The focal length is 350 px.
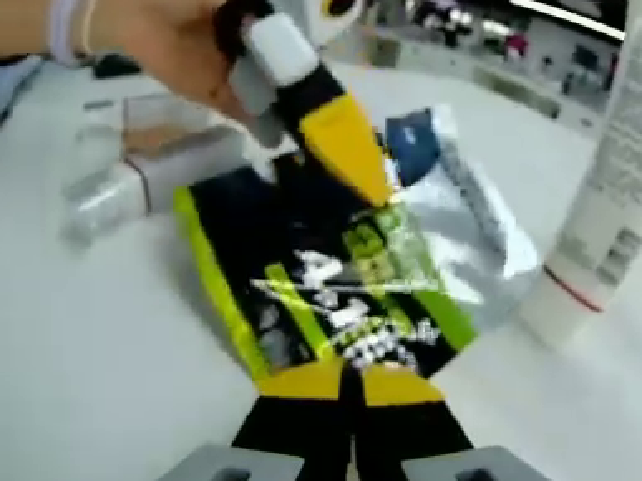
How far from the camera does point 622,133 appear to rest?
0.095 m

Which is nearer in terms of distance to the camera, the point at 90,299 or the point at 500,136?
the point at 90,299

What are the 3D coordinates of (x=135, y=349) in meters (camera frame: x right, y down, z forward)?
(-0.074, 0.044, 0.122)

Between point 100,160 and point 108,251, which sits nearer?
point 108,251

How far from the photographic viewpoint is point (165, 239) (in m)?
0.176

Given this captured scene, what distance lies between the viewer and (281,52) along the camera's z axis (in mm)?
118

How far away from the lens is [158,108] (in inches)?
10.98

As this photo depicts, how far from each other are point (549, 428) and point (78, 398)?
186mm

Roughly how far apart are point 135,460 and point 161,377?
3.5cm

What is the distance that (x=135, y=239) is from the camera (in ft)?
0.565

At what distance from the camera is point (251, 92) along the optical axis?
15.7 centimetres

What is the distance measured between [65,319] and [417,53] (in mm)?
3073

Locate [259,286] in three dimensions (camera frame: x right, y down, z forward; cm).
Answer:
(-2.4, 1.8, 13.8)

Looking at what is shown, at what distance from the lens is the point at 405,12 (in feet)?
12.144

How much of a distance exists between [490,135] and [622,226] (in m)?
0.433

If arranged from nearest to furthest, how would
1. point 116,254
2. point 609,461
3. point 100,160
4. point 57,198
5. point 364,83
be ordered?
point 609,461, point 116,254, point 57,198, point 100,160, point 364,83

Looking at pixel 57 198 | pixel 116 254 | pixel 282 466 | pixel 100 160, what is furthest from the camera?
pixel 100 160

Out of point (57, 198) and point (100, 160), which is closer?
point (57, 198)

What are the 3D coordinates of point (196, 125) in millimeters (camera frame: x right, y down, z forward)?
(-118, -105, 303)

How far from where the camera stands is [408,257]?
151 mm

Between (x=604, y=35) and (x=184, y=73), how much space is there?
194.85 inches

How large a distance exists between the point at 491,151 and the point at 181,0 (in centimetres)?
39.9

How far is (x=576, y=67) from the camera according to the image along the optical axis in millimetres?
3144
